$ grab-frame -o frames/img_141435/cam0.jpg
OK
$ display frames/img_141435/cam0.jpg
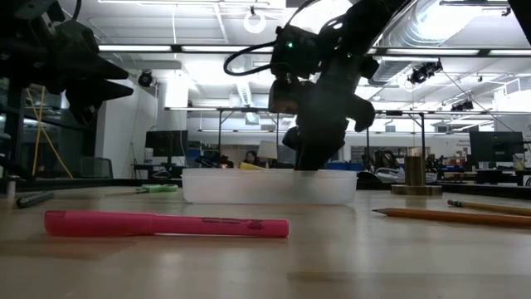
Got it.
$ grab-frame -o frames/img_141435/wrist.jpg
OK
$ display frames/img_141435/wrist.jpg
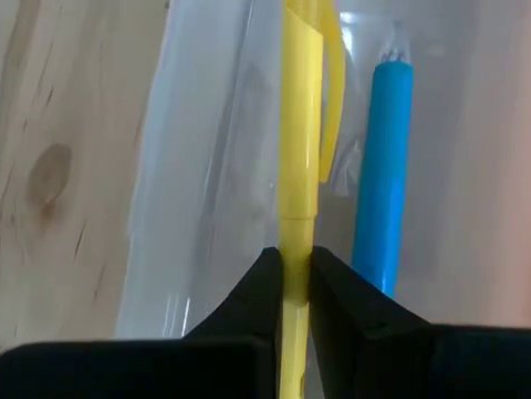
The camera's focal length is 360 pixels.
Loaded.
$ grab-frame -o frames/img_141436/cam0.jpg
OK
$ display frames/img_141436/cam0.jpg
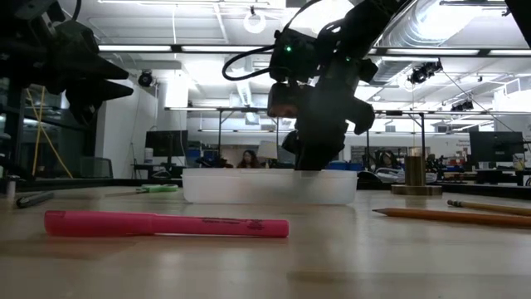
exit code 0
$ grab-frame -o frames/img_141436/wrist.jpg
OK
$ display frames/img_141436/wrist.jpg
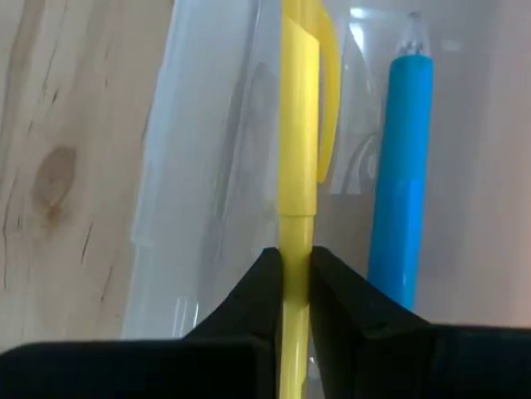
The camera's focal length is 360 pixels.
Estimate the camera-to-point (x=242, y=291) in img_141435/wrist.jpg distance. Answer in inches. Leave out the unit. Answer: 2.9
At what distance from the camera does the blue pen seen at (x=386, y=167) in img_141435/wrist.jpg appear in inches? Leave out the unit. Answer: 4.4
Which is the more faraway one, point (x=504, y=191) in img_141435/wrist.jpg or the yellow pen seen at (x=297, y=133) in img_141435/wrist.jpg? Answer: point (x=504, y=191) in img_141435/wrist.jpg
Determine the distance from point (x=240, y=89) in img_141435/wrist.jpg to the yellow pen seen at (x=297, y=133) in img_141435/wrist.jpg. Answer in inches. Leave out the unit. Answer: 2.2
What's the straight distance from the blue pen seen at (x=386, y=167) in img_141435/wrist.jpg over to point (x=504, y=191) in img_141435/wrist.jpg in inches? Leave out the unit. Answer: 1.8
